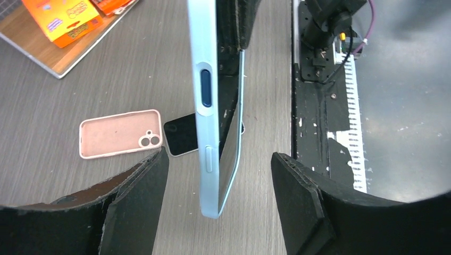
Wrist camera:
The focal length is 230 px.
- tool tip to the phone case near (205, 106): 4.6 centimetres
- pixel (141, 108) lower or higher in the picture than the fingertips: higher
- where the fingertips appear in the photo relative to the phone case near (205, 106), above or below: below
